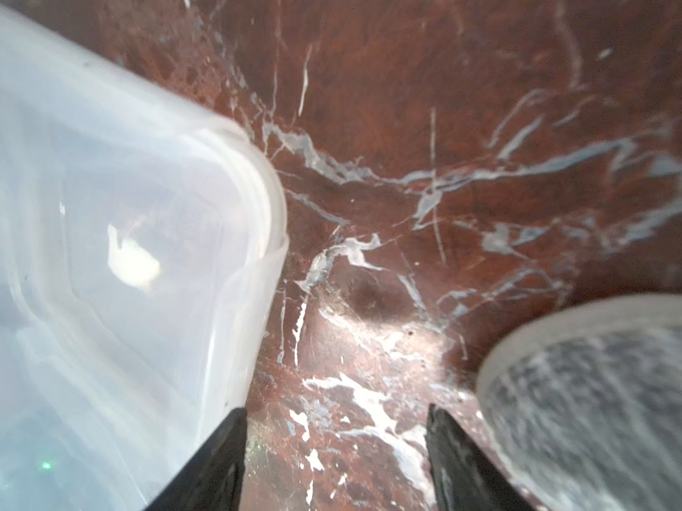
**Question:** Say the depth of point (522, 317).
**Answer:** About 90 millimetres

**Question:** Need depth of point (401, 406) from the camera.
**Answer:** About 119 millimetres

**Question:** Which of point (348, 443) and point (343, 23) is the camera farther from?
**Answer:** Point (348, 443)

**Question:** For point (324, 361) and point (427, 349), how much farther from the camera is the first?
**Answer:** About 23 millimetres

**Question:** Depth of point (389, 153) from the viewer?
**Answer:** About 95 millimetres

**Question:** distance from point (522, 317) to point (324, 361)?
**Answer:** About 81 millimetres

